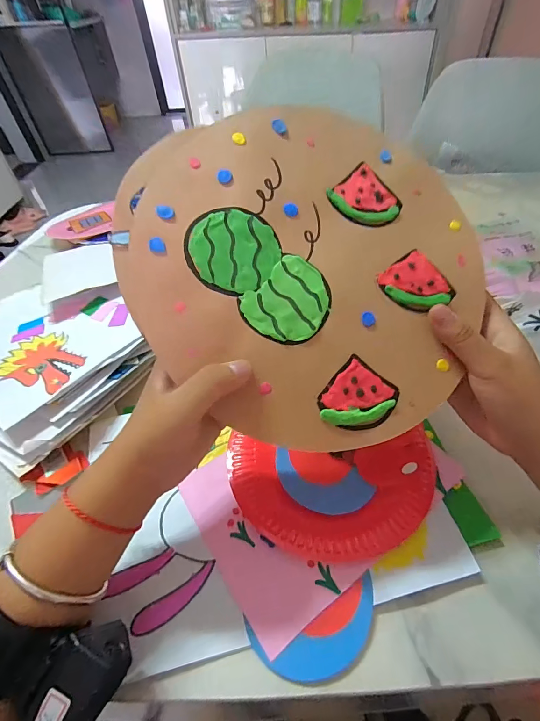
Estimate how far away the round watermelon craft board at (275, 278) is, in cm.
23.9
